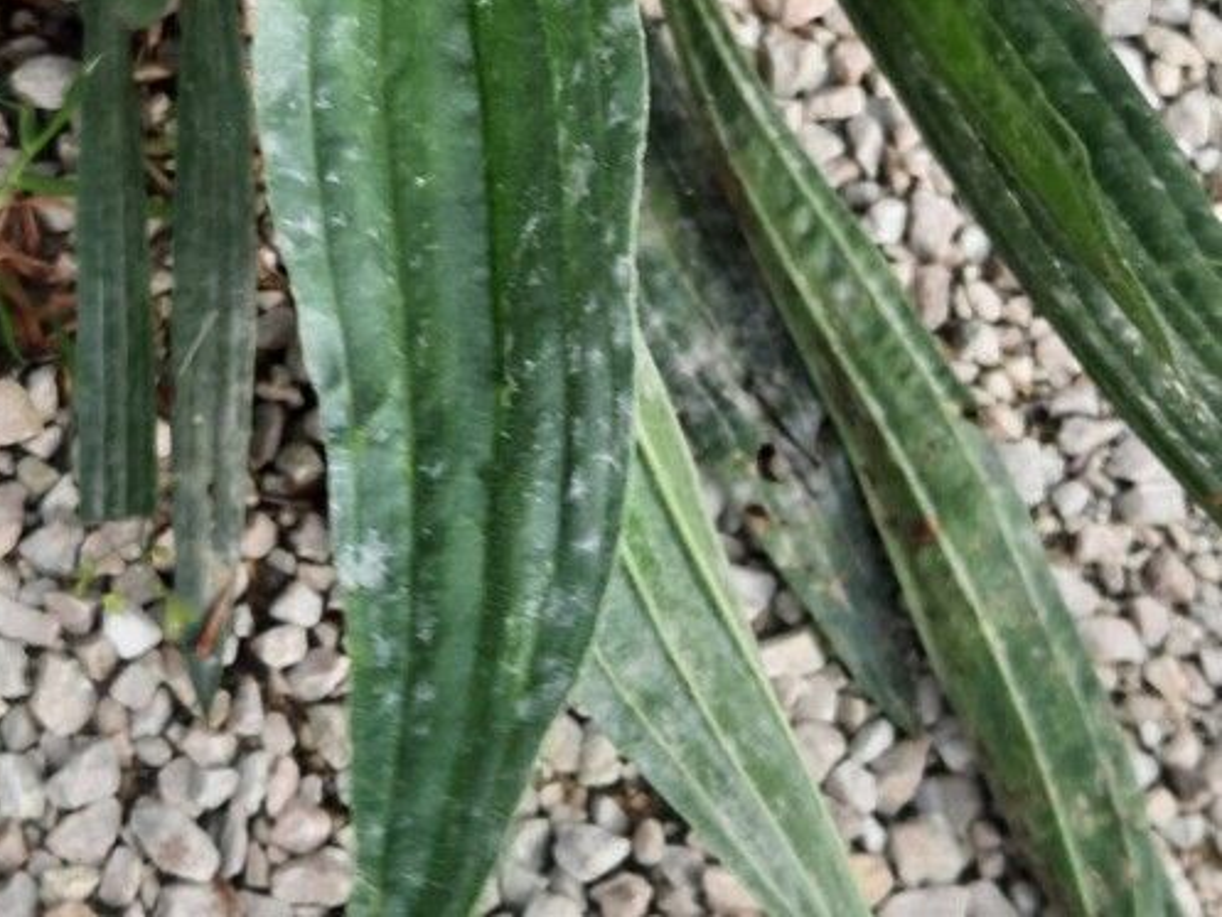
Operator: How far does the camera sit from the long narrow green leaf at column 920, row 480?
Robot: roughly 0.585 metres
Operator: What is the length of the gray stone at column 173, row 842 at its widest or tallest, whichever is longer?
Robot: roughly 0.019 metres
